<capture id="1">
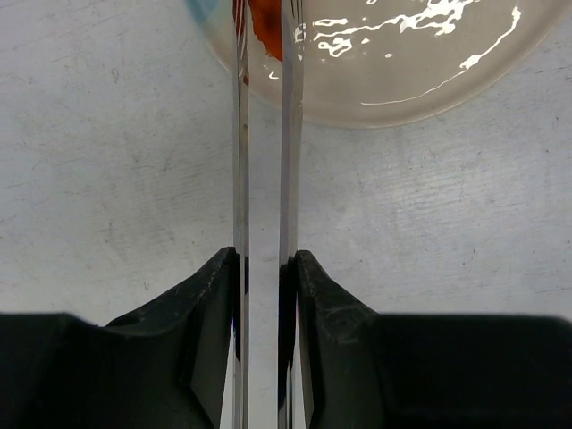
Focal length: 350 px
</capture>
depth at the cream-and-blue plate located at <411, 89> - 0.190 m
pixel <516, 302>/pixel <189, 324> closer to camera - Pixel <189, 324>
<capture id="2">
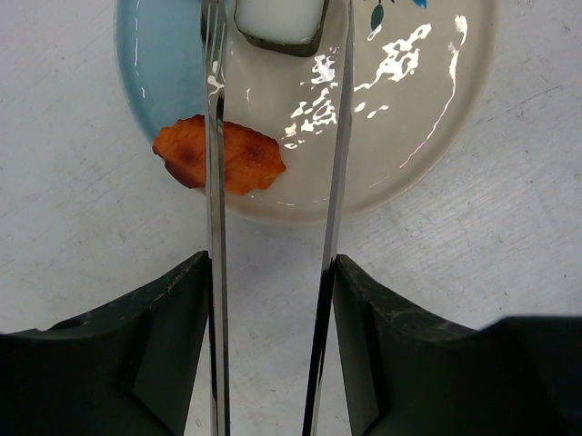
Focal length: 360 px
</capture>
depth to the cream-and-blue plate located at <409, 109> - 0.200 m
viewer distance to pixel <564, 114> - 0.196 m
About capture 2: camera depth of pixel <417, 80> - 0.196 m
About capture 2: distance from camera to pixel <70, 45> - 0.223 m
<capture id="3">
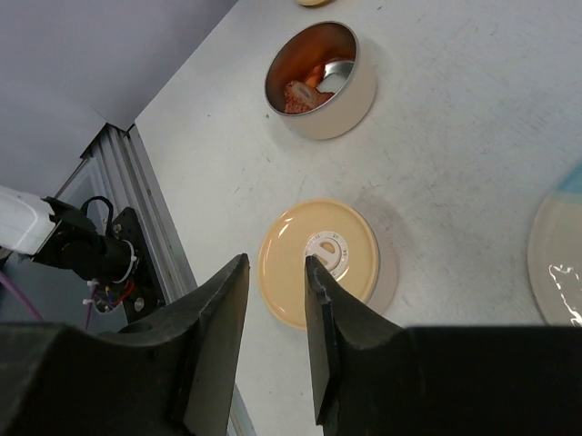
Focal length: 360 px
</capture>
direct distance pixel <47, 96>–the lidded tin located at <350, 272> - 0.638 m
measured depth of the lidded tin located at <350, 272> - 0.287 m
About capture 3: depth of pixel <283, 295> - 0.312 m
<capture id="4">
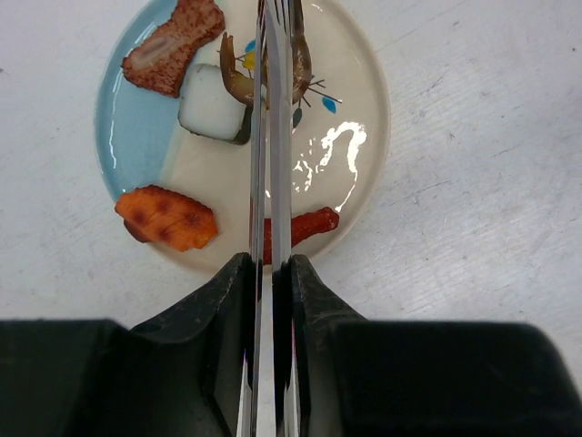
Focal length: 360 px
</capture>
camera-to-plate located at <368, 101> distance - 0.229 m
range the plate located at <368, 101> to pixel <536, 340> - 0.218 m
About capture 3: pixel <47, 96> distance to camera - 0.619 m
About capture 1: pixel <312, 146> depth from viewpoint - 0.215 m
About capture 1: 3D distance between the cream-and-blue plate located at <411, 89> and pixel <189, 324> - 0.175 m
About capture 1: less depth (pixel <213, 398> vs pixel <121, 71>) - Pixel <213, 398>
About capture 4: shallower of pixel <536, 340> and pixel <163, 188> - Pixel <536, 340>
